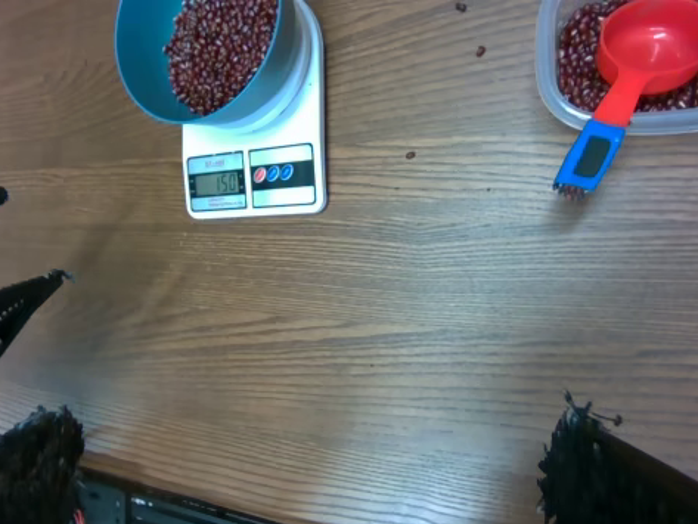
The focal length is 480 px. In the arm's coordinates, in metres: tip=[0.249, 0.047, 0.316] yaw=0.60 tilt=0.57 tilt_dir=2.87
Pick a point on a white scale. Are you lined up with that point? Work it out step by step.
White scale: pixel (256, 157)
Where the gripper would land: (471, 304)
Error right in the image ≈ -0.194 m
Error up in the image ≈ 0.134 m
Image right, in the arm's axes = (cos(yaw), sin(yaw)) = (cos(0.60), sin(0.60)) = (0.825, 0.565)
Image up, in the arm's axes = (-sin(yaw), cos(yaw)) = (-0.565, 0.825)
Move = error right * image right + error up * image up = -0.194 * (0.825, 0.565) + 0.134 * (-0.565, 0.825) = (-0.236, 0.001) m
Goal = tip + move = (0.249, 0.047) + (-0.236, 0.001) = (0.013, 0.048) m
Length of the move = sqrt((-0.236)^2 + 0.001^2) = 0.236 m
Lined up (within 0.02 m)? 0.236 >= 0.02, so no
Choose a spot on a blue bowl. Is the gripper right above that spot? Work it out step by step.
Blue bowl: pixel (148, 58)
Where the gripper would land: (471, 304)
Error right in the image ≈ -0.278 m
Error up in the image ≈ 0.222 m
Image right, in the arm's axes = (cos(yaw), sin(yaw)) = (cos(0.60), sin(0.60)) = (0.825, 0.565)
Image up, in the arm's axes = (-sin(yaw), cos(yaw)) = (-0.565, 0.825)
Move = error right * image right + error up * image up = -0.278 * (0.825, 0.565) + 0.222 * (-0.565, 0.825) = (-0.355, 0.026) m
Goal = tip + move = (0.249, 0.047) + (-0.355, 0.026) = (-0.106, 0.073) m
Length of the move = sqrt((-0.355)^2 + 0.026^2) = 0.356 m
Lined up (within 0.02 m)? 0.356 >= 0.02, so no
